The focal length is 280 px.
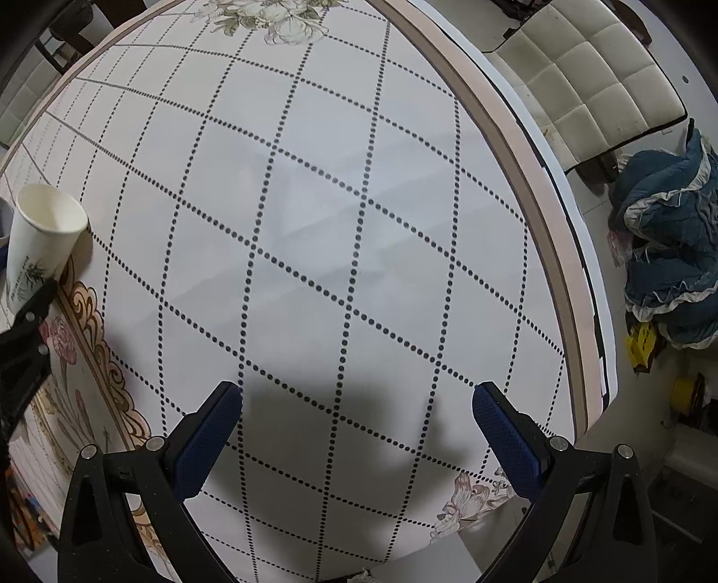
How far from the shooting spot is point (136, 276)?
0.135 metres

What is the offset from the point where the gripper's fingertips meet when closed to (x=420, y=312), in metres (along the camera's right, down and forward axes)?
(0.035, -0.032, 0.027)

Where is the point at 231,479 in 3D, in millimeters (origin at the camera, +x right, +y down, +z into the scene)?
(-85, 118, 146)

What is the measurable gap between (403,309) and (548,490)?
0.394 feet

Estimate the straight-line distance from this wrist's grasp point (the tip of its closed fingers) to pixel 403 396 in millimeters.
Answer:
42

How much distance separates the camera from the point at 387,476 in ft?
0.520

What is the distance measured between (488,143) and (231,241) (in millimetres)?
184

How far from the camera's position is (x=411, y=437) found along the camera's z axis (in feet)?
0.521

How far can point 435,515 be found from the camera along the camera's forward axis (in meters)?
0.164

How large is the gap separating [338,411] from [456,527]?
16.0 centimetres

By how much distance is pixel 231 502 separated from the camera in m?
0.146

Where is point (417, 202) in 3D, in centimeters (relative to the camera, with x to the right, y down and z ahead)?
(3.6, -6.0, 15.3)

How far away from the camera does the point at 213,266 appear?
0.464 ft

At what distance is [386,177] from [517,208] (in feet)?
0.314

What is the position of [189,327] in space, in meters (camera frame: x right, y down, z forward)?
(-0.098, 0.013, 0.141)

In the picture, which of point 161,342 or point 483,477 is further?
point 483,477

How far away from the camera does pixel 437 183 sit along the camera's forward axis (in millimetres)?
154

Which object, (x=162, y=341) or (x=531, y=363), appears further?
(x=531, y=363)

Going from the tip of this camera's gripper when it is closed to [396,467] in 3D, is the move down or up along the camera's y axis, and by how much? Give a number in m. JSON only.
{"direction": "down", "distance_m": 0.071}

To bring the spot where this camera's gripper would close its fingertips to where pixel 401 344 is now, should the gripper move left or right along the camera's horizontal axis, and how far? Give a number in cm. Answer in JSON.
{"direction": "right", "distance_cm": 2.4}

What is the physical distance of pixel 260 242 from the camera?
144 millimetres

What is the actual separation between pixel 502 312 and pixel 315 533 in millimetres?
211

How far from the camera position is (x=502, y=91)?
156mm

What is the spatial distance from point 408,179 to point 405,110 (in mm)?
55
